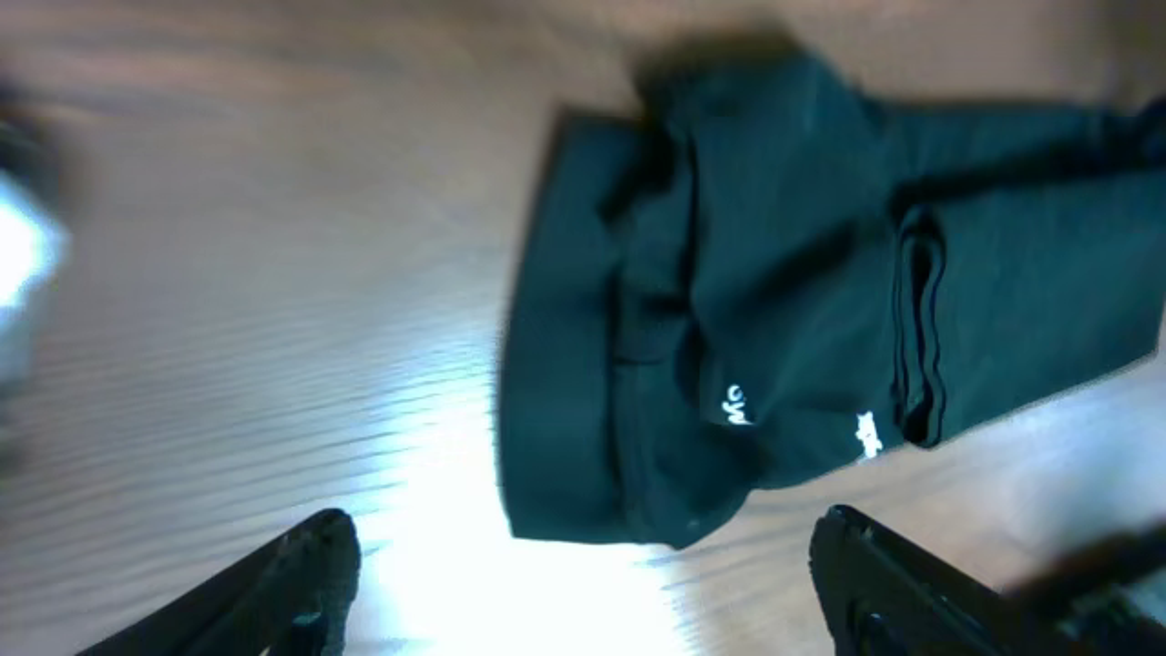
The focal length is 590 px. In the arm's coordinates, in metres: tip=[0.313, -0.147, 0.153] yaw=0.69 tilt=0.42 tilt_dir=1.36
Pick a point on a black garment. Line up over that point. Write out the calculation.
Black garment: pixel (824, 256)
Going straight down, the gripper lands at: (451, 332)
Gap right in the picture ~ 0.157 m
Gap up in the picture ~ 0.033 m
Picture right, in the arm's axes = (cos(yaw), sin(yaw)) = (cos(0.69), sin(0.69)) = (0.771, 0.637)
Picture up, in the arm's axes = (-sin(yaw), cos(yaw)) = (-0.637, 0.771)
Move = gap right * picture right + gap up * picture up = 0.157 * (0.771, 0.637) + 0.033 * (-0.637, 0.771) = (0.100, 0.125) m
Target = tip + move = (0.313, -0.147) + (0.100, 0.125) = (0.413, -0.022) m
Distance to move = sqrt(0.100**2 + 0.125**2) = 0.160 m
Lined up to begin with (within 0.02 m)? 0.160 >= 0.02, so no
